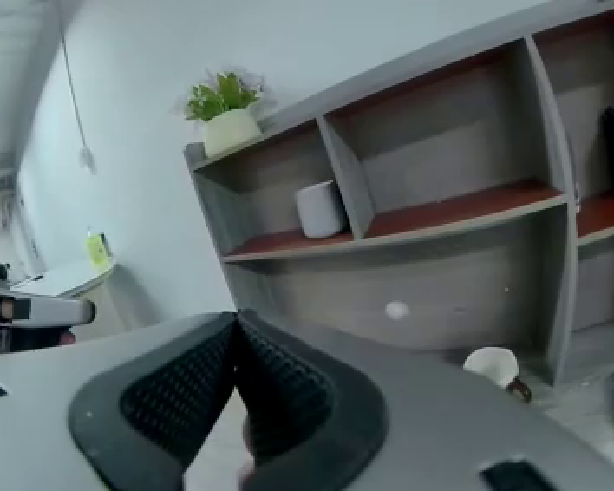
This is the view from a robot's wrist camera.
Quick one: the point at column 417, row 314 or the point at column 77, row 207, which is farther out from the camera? the point at column 77, row 207
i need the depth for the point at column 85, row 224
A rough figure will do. approx. 132 cm
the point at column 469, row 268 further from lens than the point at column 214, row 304 no
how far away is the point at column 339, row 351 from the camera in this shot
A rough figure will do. approx. 9 cm
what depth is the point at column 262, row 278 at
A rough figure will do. approx. 68 cm
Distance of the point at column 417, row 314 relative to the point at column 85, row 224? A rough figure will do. approx. 183 cm
